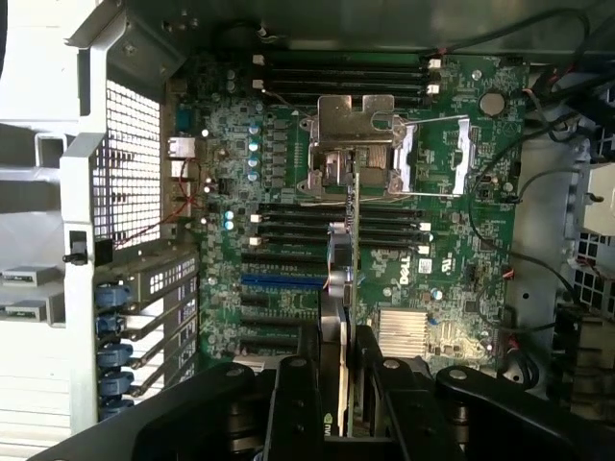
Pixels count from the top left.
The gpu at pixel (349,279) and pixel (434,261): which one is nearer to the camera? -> gpu at pixel (349,279)
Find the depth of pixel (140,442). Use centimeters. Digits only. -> 7.4
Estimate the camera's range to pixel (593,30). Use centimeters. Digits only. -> 26.2
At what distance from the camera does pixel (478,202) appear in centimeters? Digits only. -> 33.0
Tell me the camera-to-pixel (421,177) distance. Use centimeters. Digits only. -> 33.2
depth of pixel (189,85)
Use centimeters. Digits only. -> 34.0
